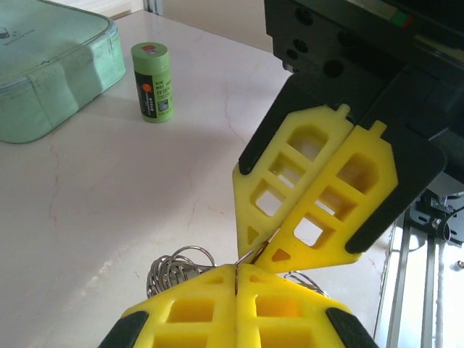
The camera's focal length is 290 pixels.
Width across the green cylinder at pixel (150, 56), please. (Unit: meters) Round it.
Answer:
0.05
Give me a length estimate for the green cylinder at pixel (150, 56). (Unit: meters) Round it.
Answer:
0.11
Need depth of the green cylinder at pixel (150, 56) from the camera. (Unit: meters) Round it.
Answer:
0.37
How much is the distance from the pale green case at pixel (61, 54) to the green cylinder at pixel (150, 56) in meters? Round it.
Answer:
0.13
